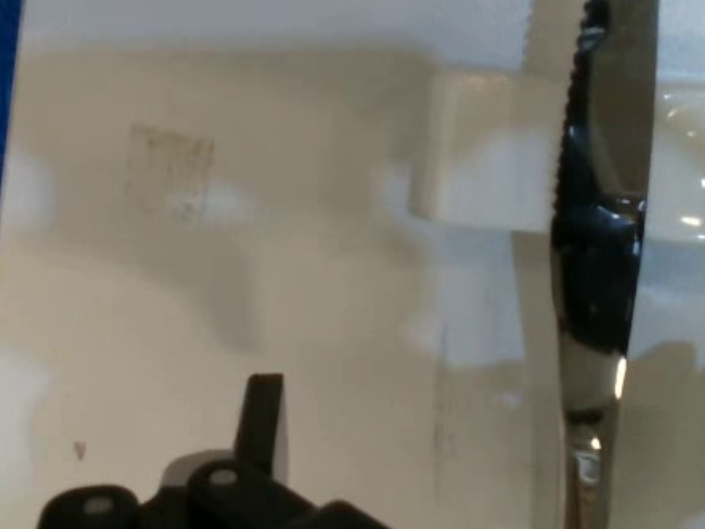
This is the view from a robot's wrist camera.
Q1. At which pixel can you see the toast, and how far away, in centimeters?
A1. not in frame

Q2. From where this photo was taken, how far away is the spot at (205, 424)?
A2. 22.5 centimeters

